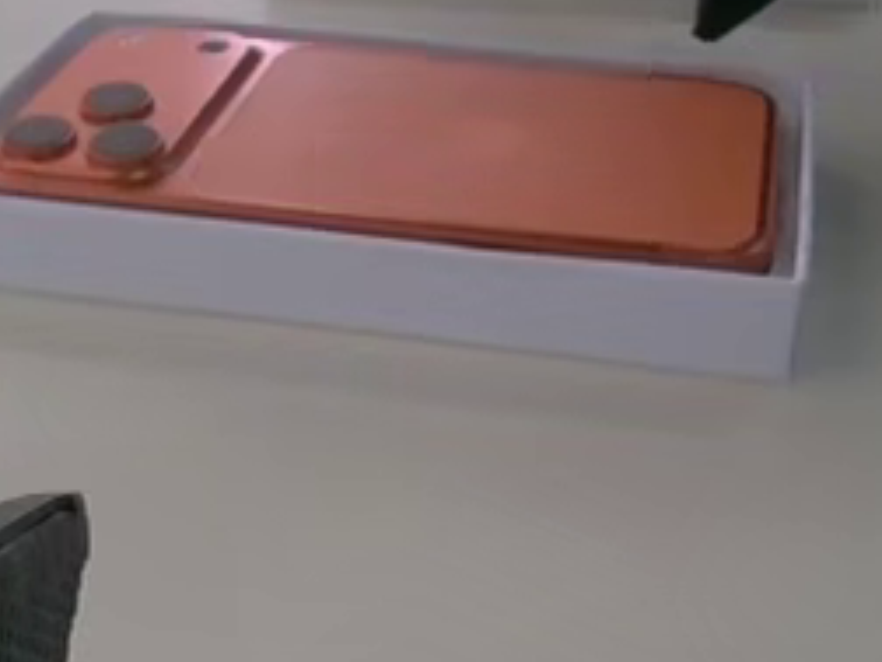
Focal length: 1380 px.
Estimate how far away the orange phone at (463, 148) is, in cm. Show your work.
Physical size ≈ 15.8 cm
Opposite edges: (21, 104), (773, 180)
Size in pixels = √((773 − 21)² + (180 − 104)²) = 756 px
Distance from the camera = focal length × physical size ÷ size in pixels = 1380 × 15.8 ÷ 756 = 28.8 cm
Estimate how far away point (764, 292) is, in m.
0.243
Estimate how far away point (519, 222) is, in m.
0.258
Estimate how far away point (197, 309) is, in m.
0.278
